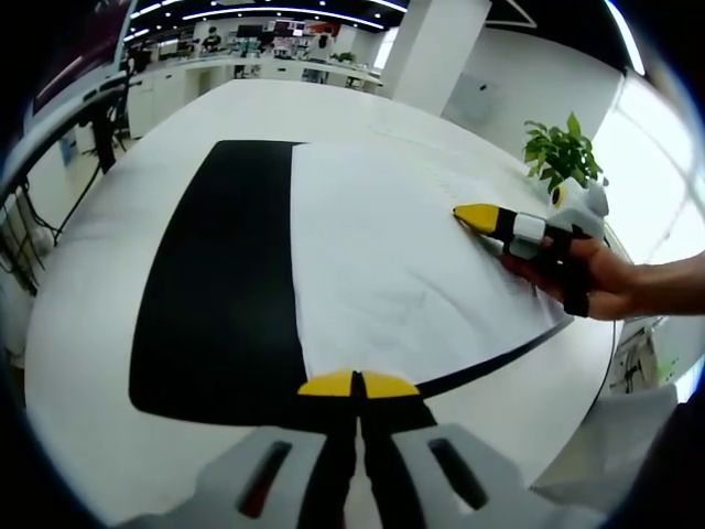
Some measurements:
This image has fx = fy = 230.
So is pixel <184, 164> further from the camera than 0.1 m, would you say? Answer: Yes.
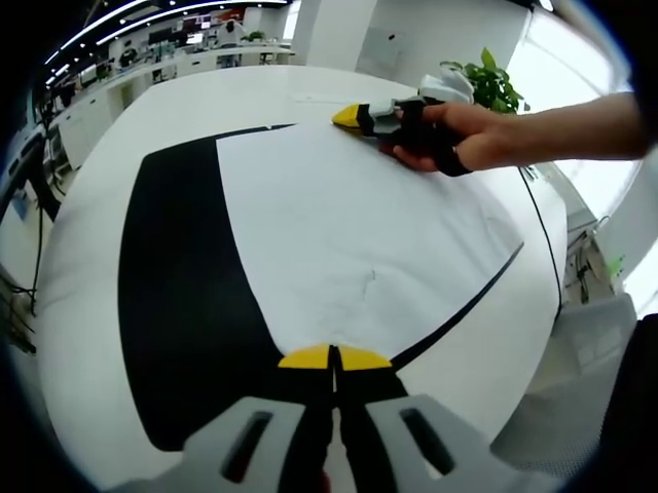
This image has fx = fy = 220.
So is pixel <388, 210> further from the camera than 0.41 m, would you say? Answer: No.
